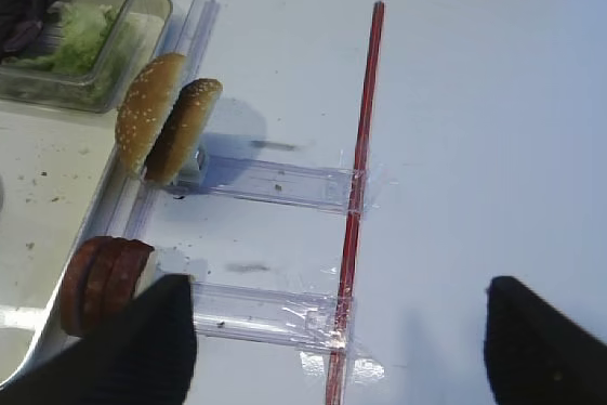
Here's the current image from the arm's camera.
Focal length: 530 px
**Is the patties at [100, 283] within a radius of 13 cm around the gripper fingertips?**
No

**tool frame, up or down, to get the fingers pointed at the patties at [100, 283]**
Down

